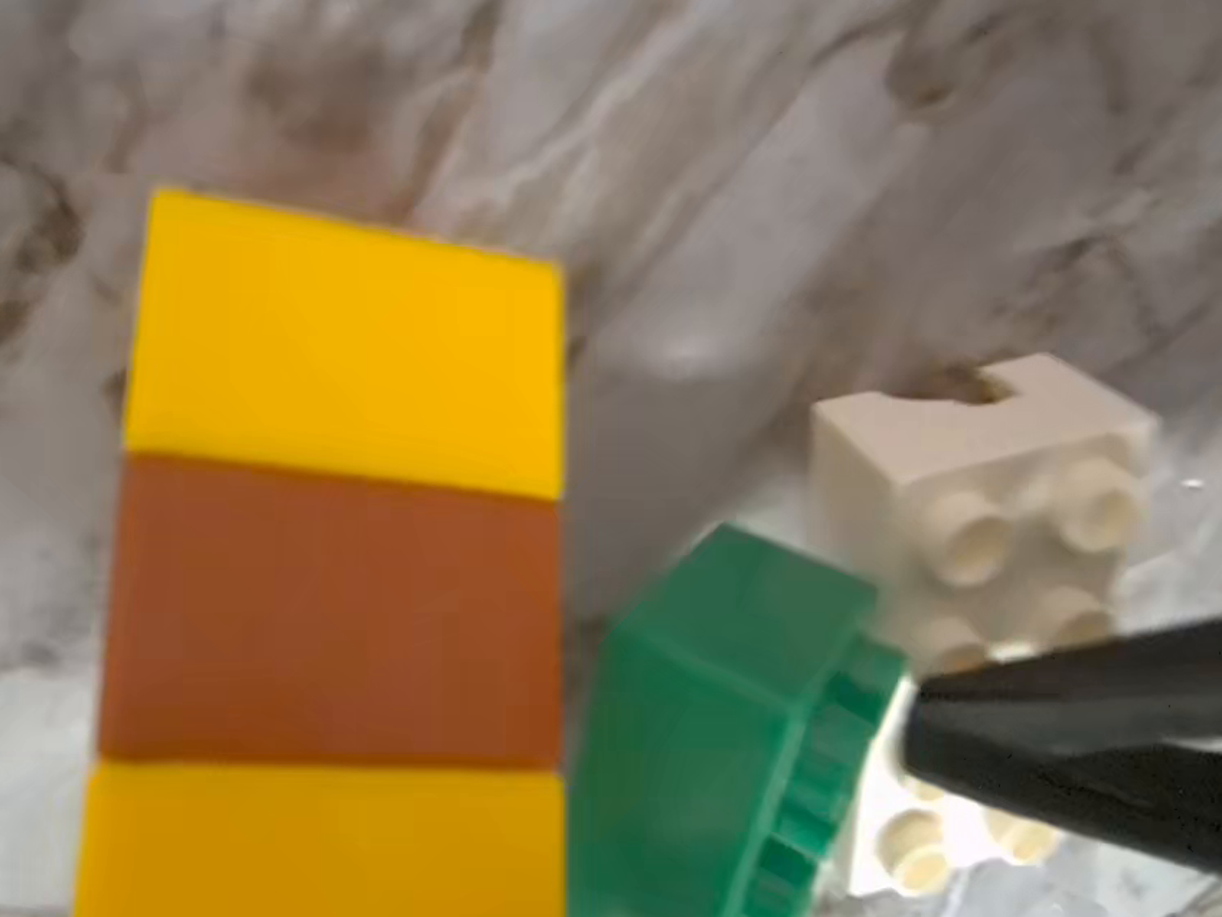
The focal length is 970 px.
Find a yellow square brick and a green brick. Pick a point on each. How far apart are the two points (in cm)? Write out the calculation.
Yellow square brick: at (336, 349), depth ≈ 7.2 cm
Green brick: at (739, 698), depth ≈ 9.1 cm
Offset in the image plane ≈ 4.3 cm
Depth offset = 9.1 - 7.2 = 1.9 cm
Distance = sqrt(offset in the image plane^2 + depth offset^2) = sqrt(4.3^2 + 1.9^2) = 4.7 cm
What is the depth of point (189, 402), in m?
0.068
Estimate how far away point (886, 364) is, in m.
0.119
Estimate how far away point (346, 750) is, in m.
0.066
